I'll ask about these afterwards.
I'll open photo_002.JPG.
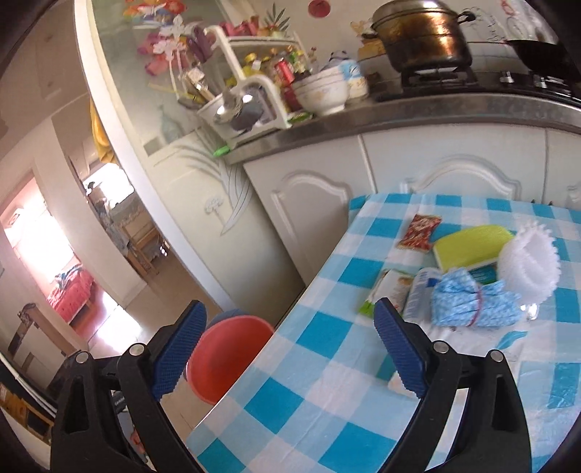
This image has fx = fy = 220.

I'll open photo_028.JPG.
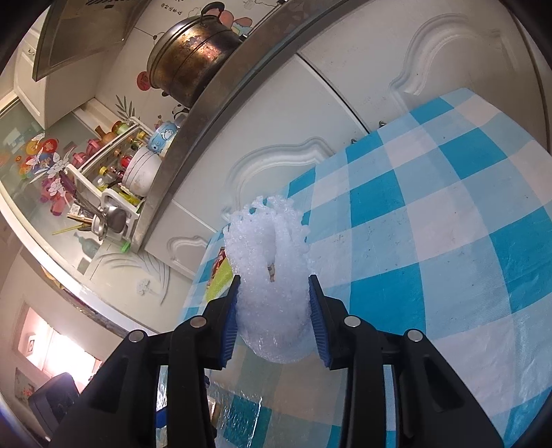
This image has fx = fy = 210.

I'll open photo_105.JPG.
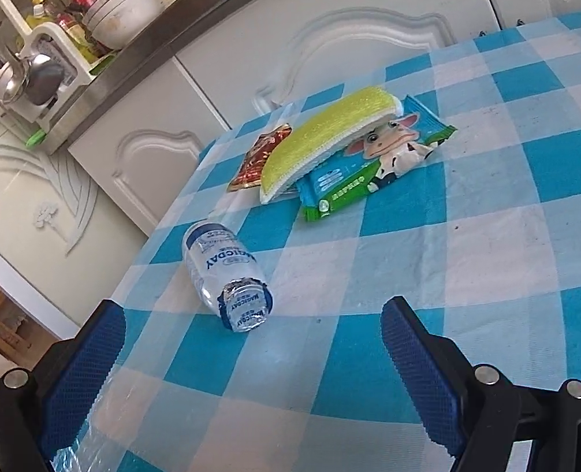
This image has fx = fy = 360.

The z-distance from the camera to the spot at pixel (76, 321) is 70.0 cm.
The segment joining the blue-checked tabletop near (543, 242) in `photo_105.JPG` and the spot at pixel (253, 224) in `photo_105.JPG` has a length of 21.7 cm.
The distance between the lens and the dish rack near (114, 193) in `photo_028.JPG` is 49.3 cm.
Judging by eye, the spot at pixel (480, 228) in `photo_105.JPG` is 17.1 cm from the camera.
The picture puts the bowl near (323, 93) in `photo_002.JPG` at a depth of 39.9 cm.
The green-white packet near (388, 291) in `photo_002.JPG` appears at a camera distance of 24.9 cm.
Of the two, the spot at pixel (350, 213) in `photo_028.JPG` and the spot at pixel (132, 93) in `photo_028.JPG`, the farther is the spot at pixel (132, 93) in `photo_028.JPG`.
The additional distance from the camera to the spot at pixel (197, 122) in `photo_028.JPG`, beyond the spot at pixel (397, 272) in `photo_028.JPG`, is 15.0 cm.
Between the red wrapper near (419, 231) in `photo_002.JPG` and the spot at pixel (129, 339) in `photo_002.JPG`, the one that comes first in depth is the red wrapper near (419, 231) in `photo_002.JPG`.
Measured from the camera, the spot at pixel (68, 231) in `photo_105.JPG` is 72.5 cm away.
